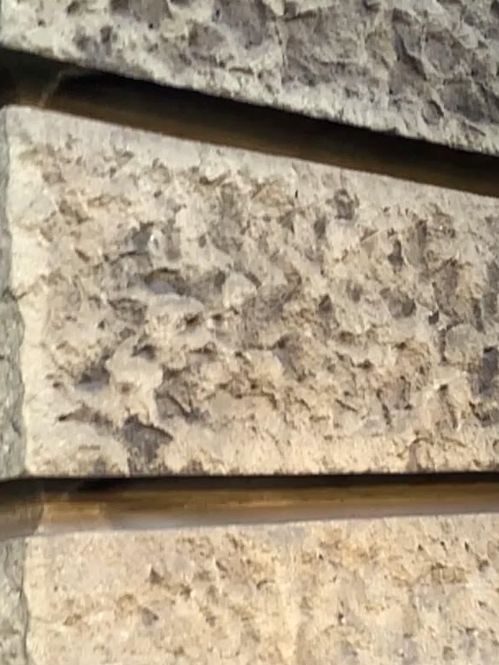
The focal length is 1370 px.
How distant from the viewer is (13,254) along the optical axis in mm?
1655

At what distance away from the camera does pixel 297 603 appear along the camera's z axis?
1.79 m

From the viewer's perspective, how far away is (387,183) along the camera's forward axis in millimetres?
2032

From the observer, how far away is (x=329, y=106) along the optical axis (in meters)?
1.97

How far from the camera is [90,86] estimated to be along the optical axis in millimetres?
1810

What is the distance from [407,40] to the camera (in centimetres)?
210

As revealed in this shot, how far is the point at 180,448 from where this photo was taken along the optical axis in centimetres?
172

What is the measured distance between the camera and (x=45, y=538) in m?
1.64

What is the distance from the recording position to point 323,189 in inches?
76.5
